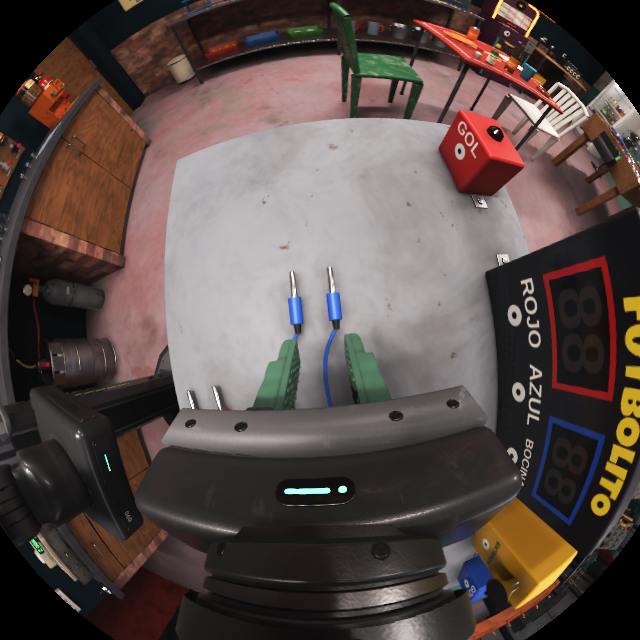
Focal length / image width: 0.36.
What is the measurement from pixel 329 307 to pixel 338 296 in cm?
1.5

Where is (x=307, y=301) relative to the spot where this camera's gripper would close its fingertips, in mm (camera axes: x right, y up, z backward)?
(-15, 41, -84)

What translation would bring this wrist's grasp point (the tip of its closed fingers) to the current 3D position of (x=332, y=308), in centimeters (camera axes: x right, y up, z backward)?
(1.1, 3.2, -6.9)

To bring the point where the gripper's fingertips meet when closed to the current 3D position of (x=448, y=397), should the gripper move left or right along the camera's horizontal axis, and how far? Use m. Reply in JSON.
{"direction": "right", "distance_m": 0.043}

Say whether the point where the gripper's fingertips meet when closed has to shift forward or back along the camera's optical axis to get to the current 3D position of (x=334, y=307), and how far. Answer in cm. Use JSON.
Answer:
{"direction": "forward", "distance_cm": 6.8}

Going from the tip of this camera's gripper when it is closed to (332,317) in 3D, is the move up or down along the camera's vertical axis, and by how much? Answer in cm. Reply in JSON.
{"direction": "up", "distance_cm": 2.3}

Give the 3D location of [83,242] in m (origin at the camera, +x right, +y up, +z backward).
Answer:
(-1.370, 0.449, -0.757)

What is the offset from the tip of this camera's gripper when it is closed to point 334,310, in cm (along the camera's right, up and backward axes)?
(1.3, 3.0, -6.8)

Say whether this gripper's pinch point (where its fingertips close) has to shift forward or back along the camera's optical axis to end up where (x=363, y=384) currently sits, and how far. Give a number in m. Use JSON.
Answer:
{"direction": "back", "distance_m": 0.060}

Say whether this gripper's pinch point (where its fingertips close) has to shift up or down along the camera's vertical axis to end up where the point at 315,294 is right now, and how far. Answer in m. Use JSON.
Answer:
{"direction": "up", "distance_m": 0.048}

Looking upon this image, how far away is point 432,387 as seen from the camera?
235mm

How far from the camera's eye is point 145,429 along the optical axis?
1079 millimetres

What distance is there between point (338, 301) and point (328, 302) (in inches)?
0.41

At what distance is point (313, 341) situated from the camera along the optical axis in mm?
244

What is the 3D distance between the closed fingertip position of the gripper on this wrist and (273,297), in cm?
11.0

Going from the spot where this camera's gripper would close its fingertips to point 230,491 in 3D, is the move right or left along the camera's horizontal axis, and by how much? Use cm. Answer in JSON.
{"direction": "left", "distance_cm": 2.4}

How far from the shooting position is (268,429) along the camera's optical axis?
0.215 ft

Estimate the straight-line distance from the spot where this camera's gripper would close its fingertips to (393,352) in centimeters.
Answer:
11.1

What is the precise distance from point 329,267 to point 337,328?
65 millimetres

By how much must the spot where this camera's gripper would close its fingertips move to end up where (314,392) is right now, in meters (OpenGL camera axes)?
(-0.007, -0.058, -0.079)
